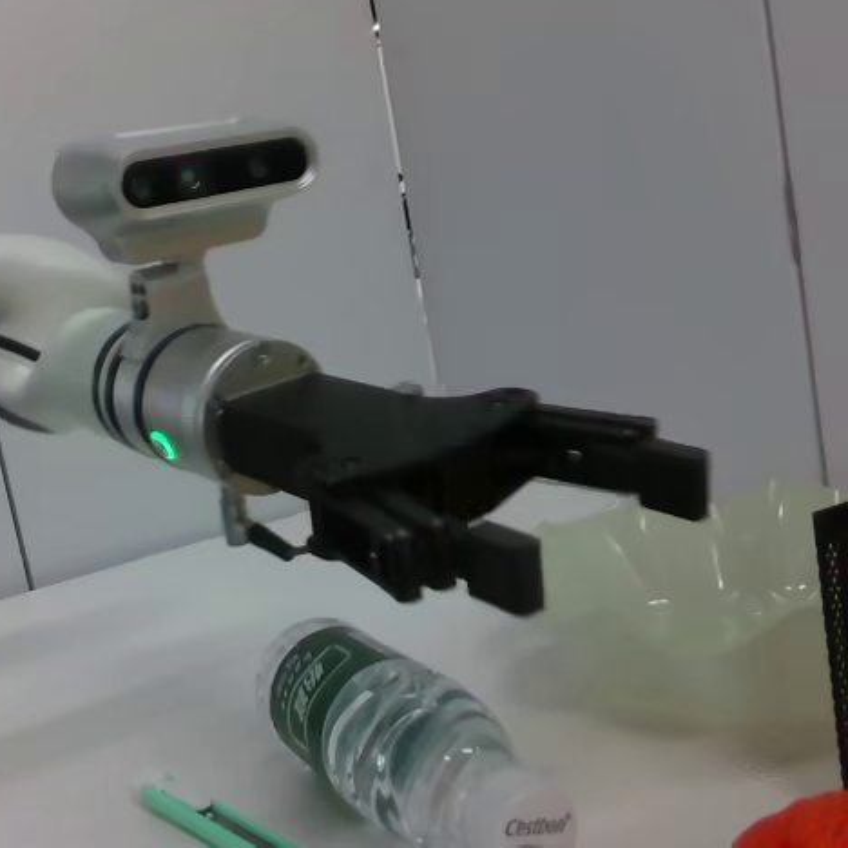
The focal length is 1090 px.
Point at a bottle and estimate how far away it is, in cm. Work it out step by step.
Position in the image: (414, 742)
Edges: (355, 813), (471, 696)
Span in the image = sqrt((471 - 355)^2 + (813 - 696)^2) = 165 px
True span: about 6.1 cm
Distance from the camera = focal length * true span / span in the image = 1090 * 6.1 / 165 = 40.3 cm
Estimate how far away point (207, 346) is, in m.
0.405
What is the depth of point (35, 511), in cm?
89.6
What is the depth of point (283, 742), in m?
0.471
